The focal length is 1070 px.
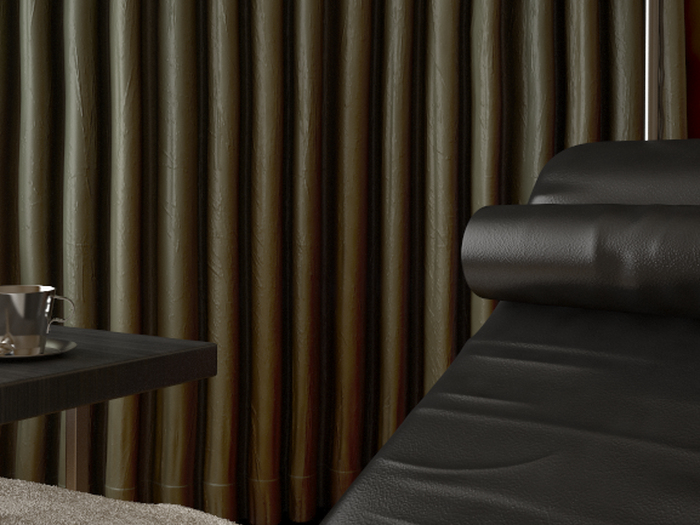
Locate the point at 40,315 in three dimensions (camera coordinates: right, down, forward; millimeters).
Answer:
(-374, 64, 1289)

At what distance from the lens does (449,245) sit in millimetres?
2295

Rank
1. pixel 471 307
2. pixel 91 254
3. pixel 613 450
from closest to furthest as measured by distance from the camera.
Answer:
1. pixel 613 450
2. pixel 91 254
3. pixel 471 307

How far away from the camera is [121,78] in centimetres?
214

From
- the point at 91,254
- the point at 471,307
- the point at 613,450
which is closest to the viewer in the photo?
the point at 613,450

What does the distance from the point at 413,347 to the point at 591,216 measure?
3.59 ft

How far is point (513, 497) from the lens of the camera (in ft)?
3.88

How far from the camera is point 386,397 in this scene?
2.35 m

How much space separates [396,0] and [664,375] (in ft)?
4.02

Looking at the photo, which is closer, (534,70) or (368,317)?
(534,70)

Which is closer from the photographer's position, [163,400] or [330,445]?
[163,400]

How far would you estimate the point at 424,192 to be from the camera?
7.68 feet

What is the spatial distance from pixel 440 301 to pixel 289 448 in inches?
17.7

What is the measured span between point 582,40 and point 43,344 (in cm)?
139

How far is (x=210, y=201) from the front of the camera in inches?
86.8

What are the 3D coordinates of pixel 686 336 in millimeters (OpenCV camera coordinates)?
(405, 88, 1317)

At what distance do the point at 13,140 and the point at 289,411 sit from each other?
2.72 feet

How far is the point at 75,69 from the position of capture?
2.14m

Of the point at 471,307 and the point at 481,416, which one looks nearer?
the point at 481,416

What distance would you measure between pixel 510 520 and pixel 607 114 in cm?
134

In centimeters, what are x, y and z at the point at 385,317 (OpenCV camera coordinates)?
(8, 12, 234)

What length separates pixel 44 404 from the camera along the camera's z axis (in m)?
1.17

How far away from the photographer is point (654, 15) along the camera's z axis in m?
1.78
